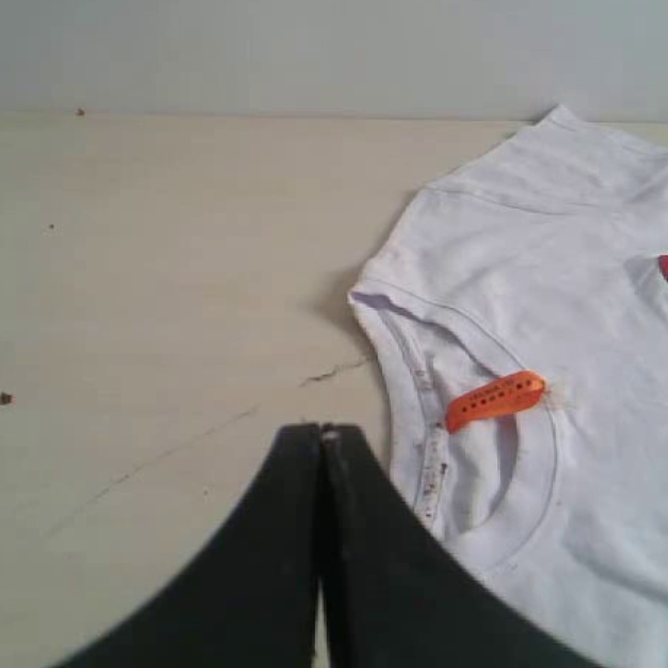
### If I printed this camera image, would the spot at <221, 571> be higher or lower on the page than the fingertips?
lower

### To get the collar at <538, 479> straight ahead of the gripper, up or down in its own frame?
down

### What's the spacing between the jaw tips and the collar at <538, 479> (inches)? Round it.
around 9 in

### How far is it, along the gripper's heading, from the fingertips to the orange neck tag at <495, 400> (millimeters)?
around 206 mm

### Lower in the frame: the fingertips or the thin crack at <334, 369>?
the fingertips

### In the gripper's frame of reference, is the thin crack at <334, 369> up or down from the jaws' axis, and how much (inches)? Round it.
down by 4 in

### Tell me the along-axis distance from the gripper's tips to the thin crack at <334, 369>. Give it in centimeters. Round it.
around 25 cm

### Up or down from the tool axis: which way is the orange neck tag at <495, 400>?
down

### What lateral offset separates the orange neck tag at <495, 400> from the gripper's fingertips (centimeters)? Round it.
right by 8 cm

